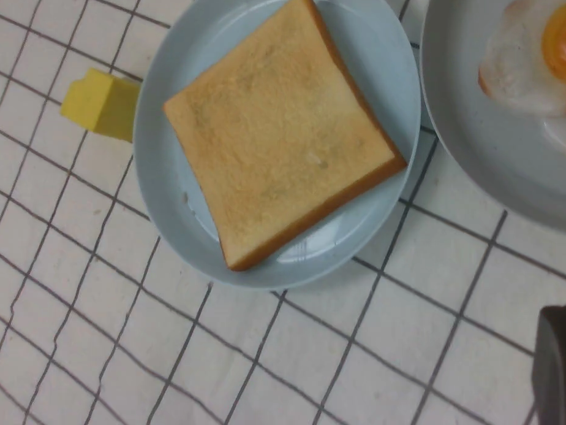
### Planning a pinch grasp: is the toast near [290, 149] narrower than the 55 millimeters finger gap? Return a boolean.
false

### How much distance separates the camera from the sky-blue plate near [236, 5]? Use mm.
349

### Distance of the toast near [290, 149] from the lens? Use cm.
30.9

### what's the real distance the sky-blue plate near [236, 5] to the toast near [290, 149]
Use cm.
11.0

